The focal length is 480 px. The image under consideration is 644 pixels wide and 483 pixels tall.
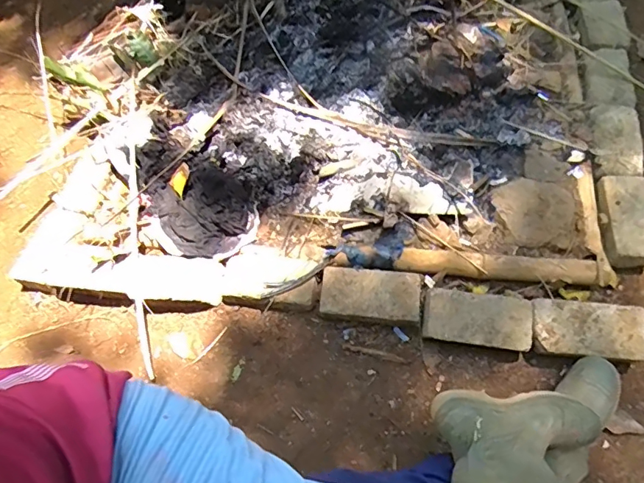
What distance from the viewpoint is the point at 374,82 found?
1.453 metres

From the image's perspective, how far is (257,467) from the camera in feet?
0.886

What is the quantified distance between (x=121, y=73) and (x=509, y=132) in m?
1.253

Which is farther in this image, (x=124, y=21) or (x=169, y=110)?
(x=124, y=21)

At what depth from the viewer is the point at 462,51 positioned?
4.306 feet

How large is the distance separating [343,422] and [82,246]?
77.9cm

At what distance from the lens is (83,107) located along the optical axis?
4.979ft

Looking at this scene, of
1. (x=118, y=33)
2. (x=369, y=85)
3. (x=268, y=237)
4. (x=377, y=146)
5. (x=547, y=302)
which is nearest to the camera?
(x=547, y=302)

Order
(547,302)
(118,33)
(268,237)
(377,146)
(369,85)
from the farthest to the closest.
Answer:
1. (118,33)
2. (369,85)
3. (377,146)
4. (268,237)
5. (547,302)

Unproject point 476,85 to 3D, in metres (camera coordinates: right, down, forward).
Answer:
(0.422, -0.428, 1.343)

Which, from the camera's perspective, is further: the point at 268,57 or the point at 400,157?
the point at 268,57

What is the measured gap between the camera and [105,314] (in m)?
1.202

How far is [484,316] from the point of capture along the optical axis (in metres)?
1.025

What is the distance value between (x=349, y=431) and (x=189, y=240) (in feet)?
1.910

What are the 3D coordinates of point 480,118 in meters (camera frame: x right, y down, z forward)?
(0.423, -0.331, 1.317)

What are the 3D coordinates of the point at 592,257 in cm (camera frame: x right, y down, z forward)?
(58.5, 3.4, 107.5)

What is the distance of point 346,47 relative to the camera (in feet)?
4.923

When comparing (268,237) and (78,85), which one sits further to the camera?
(78,85)

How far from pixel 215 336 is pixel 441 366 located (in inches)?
20.26

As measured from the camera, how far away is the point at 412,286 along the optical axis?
41.57 inches

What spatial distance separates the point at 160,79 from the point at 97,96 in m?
0.200

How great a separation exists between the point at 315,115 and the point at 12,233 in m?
0.967

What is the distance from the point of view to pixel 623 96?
1.305 m
